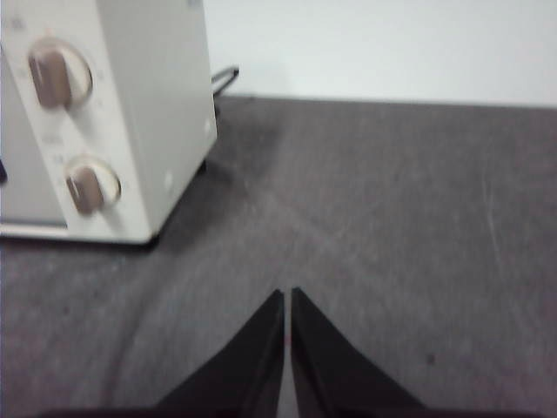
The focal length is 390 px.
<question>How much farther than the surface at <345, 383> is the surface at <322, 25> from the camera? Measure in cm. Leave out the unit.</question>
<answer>56.2</answer>
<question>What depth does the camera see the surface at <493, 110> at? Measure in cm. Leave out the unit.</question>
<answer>64.8</answer>
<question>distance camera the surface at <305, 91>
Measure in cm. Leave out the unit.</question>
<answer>69.4</answer>
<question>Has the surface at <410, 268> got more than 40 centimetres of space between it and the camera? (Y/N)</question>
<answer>N</answer>
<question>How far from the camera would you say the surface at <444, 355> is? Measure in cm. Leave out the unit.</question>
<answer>24.8</answer>
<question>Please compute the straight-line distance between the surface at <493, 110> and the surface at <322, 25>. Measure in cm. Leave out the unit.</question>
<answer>31.2</answer>
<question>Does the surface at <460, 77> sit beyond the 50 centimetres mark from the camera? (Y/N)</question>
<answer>Y</answer>
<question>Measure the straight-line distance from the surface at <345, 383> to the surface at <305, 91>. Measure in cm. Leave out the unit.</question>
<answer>66.6</answer>
